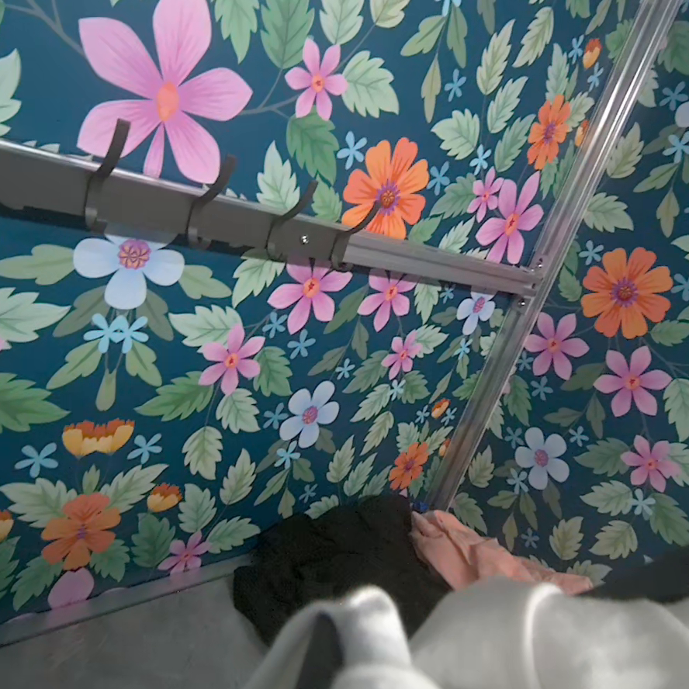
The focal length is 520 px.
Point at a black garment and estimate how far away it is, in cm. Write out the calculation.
Location: (344, 551)
Edge pixels: (233, 601), (420, 559)
Span in the image = √((420 − 233)² + (601 − 559)²) = 192 px
True span ≈ 24.9 cm
Distance = focal length × true span / span in the image = 520 × 24.9 / 192 = 67.4 cm
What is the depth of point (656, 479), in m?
0.702
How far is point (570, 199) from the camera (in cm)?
77.0
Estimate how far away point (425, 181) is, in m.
0.590
